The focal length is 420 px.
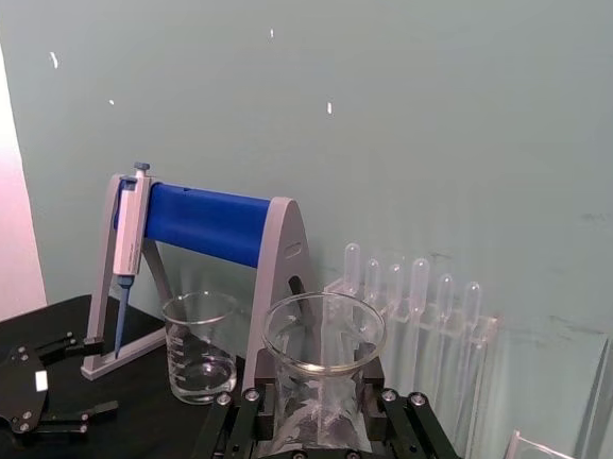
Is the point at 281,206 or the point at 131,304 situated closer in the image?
the point at 281,206

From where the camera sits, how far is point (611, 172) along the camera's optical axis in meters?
0.32

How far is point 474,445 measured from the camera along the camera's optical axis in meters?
0.43

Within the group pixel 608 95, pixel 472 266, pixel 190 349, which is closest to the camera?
pixel 608 95

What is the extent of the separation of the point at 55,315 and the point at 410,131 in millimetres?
670

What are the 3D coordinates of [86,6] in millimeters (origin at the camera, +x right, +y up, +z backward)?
(-356, 361, -664)

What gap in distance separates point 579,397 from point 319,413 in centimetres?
33.9

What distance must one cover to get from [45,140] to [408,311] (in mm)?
821

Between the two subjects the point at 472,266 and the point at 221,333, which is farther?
the point at 221,333

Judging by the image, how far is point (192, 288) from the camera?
2.174ft

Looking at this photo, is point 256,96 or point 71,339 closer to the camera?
point 71,339

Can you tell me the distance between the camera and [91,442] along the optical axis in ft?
1.48

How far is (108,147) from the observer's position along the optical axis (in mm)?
713

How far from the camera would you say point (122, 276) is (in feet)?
1.63

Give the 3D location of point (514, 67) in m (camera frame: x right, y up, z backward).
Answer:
(0.170, 0.132, -0.342)

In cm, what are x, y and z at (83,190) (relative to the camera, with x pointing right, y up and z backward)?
(-43.2, 7.5, -79.7)

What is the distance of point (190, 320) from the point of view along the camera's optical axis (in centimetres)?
56.3

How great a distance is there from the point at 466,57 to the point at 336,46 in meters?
0.13

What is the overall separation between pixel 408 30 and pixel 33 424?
461 mm

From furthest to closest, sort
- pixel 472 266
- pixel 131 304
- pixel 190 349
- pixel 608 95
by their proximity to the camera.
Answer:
pixel 131 304 → pixel 190 349 → pixel 472 266 → pixel 608 95

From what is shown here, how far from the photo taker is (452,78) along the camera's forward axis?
1.221 ft

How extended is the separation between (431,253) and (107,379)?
46.0 cm

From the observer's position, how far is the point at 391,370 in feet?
1.55
